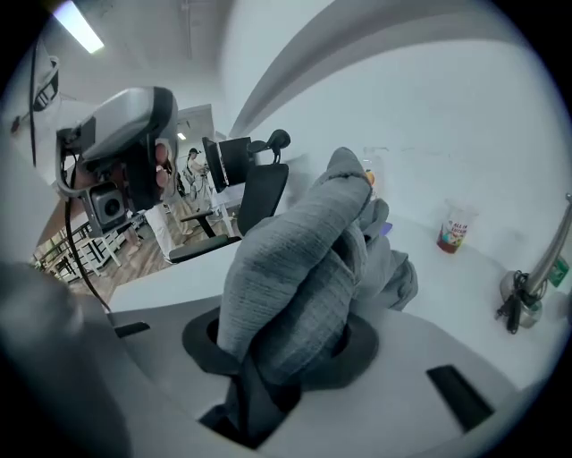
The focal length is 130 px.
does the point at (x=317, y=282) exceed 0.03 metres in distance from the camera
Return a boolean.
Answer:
true
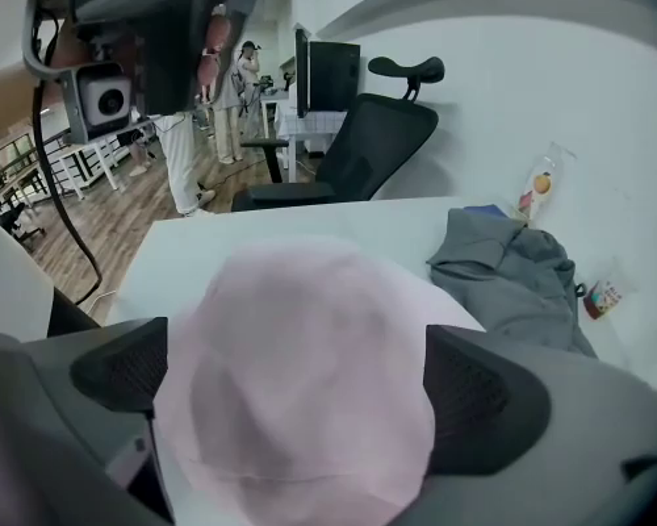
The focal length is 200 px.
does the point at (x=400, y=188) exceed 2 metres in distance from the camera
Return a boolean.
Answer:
false
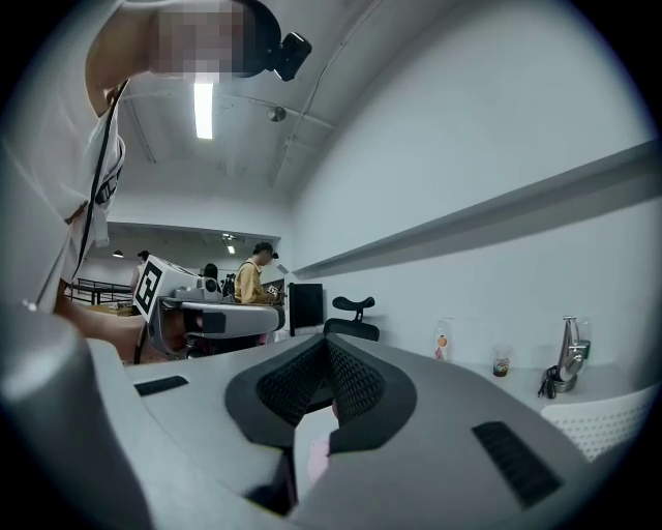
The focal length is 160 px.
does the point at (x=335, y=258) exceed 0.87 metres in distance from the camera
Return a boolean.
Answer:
true
